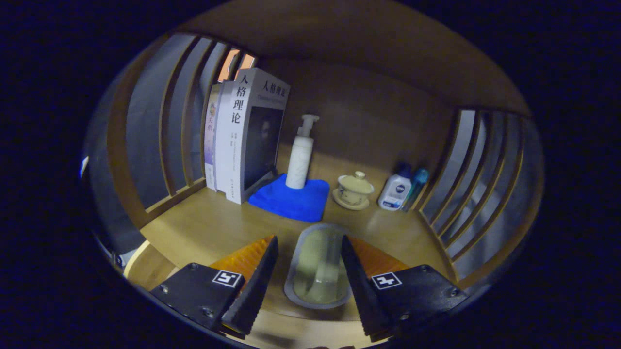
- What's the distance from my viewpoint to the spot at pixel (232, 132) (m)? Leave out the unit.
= 0.210
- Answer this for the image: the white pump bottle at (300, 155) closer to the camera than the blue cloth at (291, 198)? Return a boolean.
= false
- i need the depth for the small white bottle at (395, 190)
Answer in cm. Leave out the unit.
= 33.3
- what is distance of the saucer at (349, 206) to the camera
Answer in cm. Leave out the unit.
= 31.9
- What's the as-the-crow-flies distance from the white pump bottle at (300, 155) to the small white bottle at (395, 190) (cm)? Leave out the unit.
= 23.8
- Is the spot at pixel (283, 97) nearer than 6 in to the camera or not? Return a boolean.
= false
